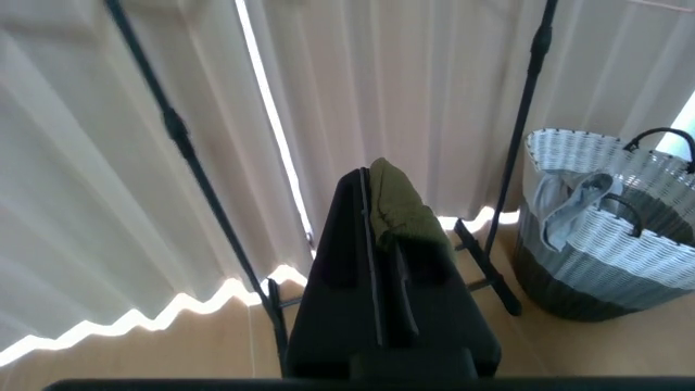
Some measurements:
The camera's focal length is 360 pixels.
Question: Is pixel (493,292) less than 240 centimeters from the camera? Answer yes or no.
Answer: yes

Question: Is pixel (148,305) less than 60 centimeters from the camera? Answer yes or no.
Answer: no

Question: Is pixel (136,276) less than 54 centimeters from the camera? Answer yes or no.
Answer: no

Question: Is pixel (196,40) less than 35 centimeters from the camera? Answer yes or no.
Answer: no

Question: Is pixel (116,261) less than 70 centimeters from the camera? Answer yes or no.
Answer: no

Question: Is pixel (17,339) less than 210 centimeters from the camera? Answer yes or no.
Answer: yes

